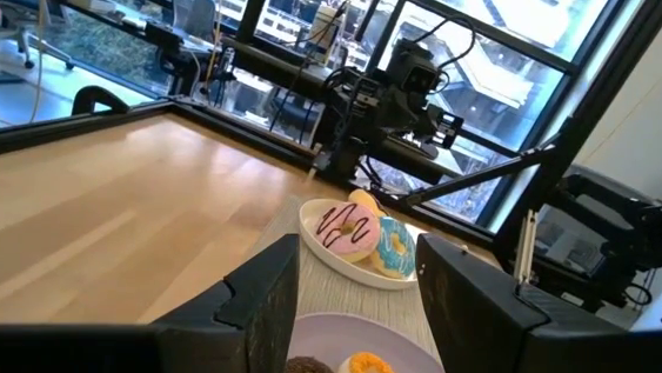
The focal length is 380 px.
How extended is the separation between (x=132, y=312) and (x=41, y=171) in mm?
237

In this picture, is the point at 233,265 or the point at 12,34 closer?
the point at 233,265

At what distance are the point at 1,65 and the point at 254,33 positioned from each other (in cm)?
289.8

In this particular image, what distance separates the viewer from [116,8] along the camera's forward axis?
194.6cm

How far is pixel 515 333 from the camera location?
0.068 m

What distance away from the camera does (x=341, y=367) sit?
1.002ft

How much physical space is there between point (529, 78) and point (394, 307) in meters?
3.561

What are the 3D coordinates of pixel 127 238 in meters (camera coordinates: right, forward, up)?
(-0.195, 0.362, -0.050)

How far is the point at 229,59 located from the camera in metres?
1.090

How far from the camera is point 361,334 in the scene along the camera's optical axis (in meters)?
0.344

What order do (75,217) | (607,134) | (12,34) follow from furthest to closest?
(12,34) > (607,134) > (75,217)

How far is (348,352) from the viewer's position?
0.323m

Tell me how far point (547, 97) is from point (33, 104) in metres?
4.048

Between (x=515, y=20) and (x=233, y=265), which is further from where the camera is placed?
(x=515, y=20)

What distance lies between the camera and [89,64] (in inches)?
133.12

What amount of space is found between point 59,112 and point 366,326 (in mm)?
2976

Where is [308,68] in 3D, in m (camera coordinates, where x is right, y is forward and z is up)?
(-0.067, 1.135, 0.351)

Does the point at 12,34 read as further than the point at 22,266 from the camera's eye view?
Yes

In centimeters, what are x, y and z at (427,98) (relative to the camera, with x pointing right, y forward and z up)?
(15.1, 59.7, 13.8)

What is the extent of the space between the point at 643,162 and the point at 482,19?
171.3cm

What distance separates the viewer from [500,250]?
80.9 centimetres

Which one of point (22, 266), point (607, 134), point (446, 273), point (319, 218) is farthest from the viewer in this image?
point (607, 134)

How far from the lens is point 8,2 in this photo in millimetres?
2912
